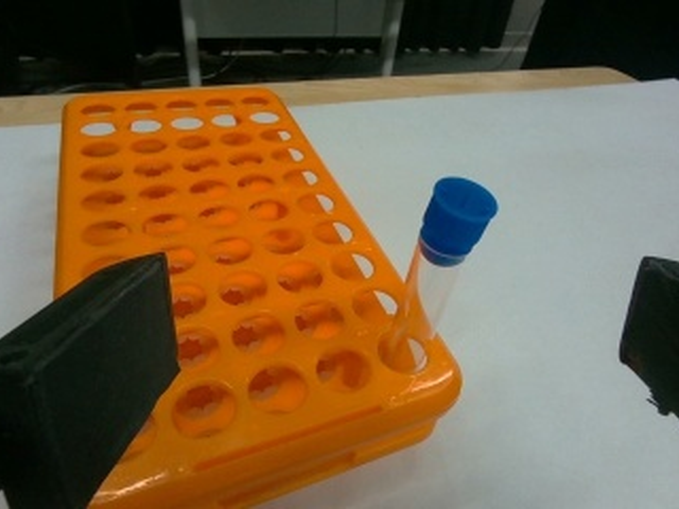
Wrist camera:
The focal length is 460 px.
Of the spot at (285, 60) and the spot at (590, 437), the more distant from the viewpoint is the spot at (285, 60).
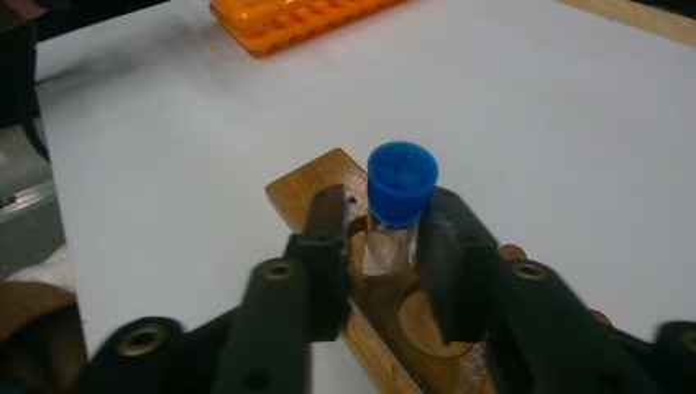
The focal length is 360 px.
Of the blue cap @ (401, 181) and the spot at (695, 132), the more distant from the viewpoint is the spot at (695, 132).
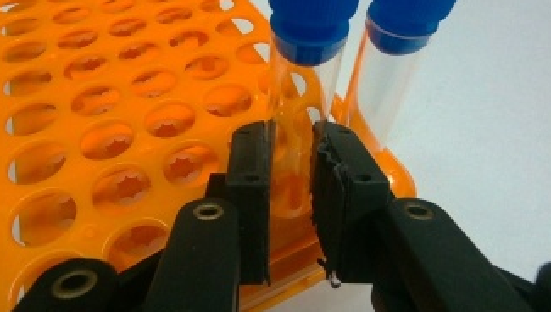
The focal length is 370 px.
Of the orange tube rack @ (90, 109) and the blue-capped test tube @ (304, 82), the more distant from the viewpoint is the orange tube rack.
